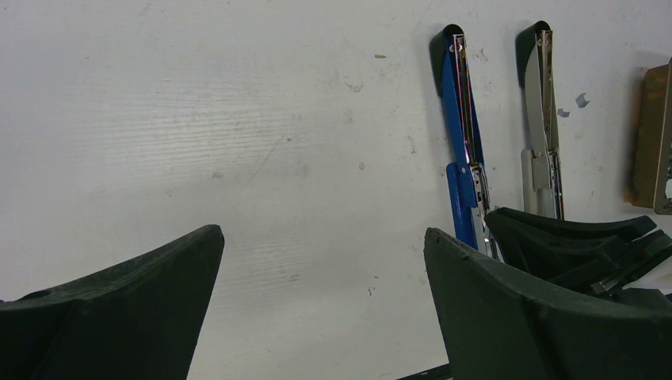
> Align with the blue stapler near [465, 172]: left or right? Format: JSON
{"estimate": "right"}
